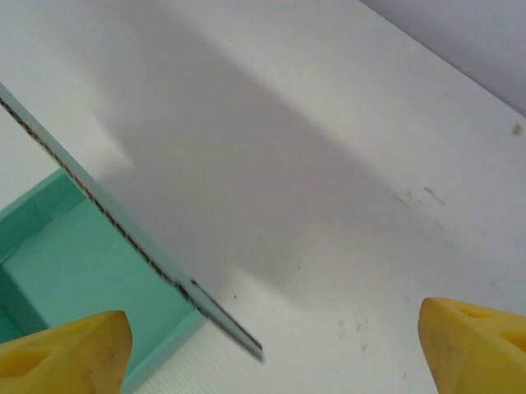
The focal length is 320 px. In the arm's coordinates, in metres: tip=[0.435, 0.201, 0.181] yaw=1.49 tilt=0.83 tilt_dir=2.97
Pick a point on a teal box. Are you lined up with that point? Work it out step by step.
Teal box: pixel (75, 263)
Spot straight below the gripper: (245, 320)
Error right in the picture ~ -0.135 m
Error up in the picture ~ 0.042 m
Picture right, in the arm's axes = (cos(yaw), sin(yaw)) = (cos(1.49), sin(1.49)) = (0.081, 0.997)
Picture up, in the arm's axes = (-sin(yaw), cos(yaw)) = (-0.997, 0.081)
Move = error right * picture right + error up * picture up = -0.135 * (0.081, 0.997) + 0.042 * (-0.997, 0.081) = (-0.053, -0.131) m
Goal = tip + move = (0.435, 0.201) + (-0.053, -0.131) = (0.382, 0.070) m
Distance to move = sqrt((-0.053)**2 + (-0.131)**2) = 0.141 m
Lined up (within 0.02 m)? 0.141 >= 0.02, so no
